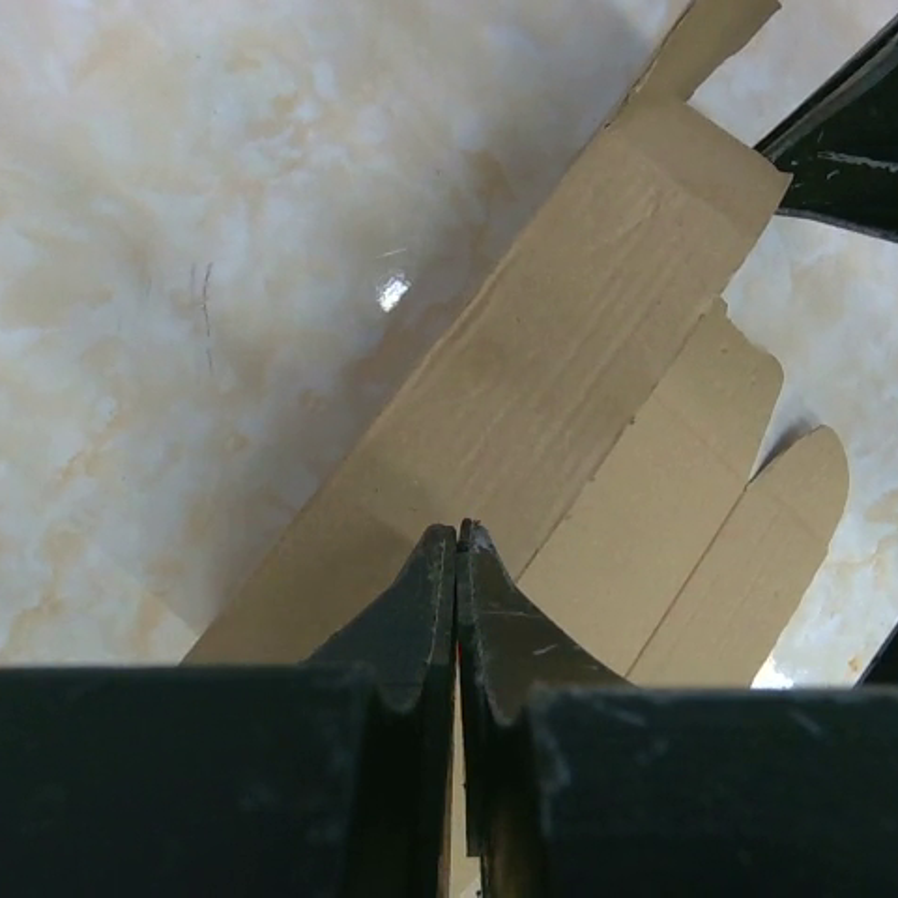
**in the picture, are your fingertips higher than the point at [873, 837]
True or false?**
true

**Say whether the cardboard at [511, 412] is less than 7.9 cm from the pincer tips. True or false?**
true

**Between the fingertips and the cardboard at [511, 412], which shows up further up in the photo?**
the cardboard at [511, 412]

